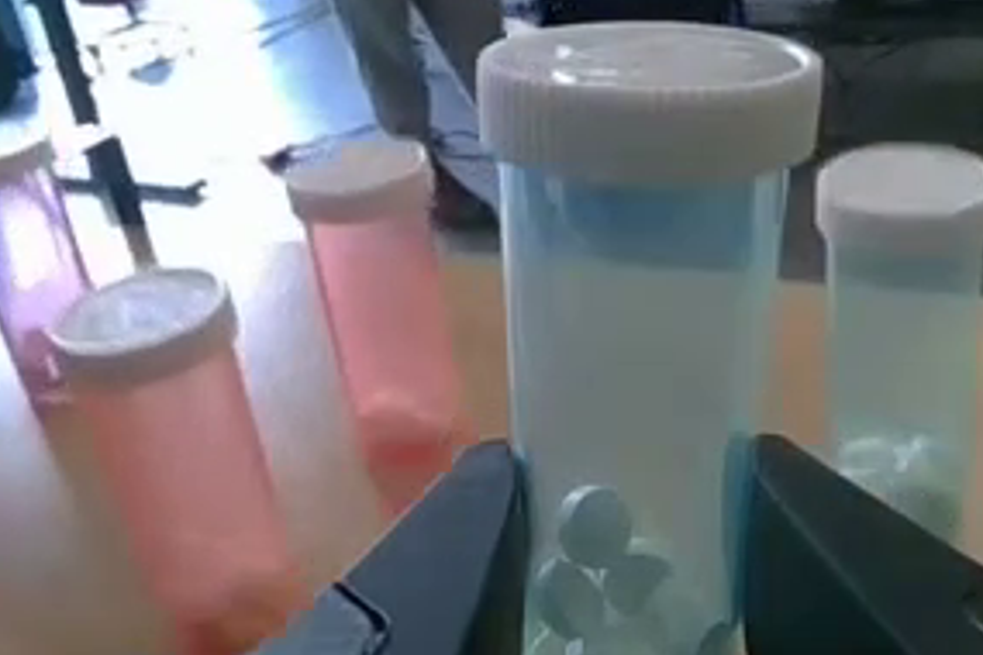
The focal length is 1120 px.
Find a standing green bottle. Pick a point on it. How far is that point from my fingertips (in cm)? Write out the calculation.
Where the fingertips would meet: pixel (640, 486), depth ≈ 10.9 cm
Standing green bottle: pixel (912, 346), depth ≈ 17.2 cm
Forward = object depth − fingertip depth = 17.2 − 10.9 = 6.3 cm
Right of the fingertips ≈ 4.8 cm
Down from the fingertips ≈ -1.1 cm
Straight-line distance = √(forward² + right² + down²) = √(6.3² + 4.8² + (-1.1)²) = 8.0 cm
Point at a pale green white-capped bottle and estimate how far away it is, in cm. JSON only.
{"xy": [646, 367], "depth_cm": 9.4}
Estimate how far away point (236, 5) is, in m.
4.93
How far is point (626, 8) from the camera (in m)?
2.81
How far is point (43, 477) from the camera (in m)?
0.24
